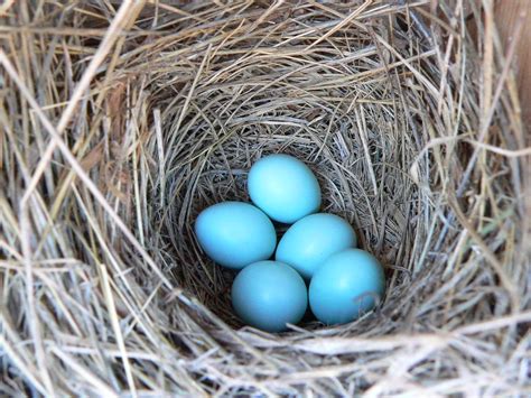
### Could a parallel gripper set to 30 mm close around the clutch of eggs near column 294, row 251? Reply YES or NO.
NO

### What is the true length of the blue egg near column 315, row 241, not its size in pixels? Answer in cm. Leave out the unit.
2.0

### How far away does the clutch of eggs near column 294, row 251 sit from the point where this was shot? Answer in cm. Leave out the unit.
23.1

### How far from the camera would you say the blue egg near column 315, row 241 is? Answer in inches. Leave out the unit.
9.0

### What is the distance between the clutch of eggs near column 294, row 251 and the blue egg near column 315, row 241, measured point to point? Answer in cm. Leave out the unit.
0.7

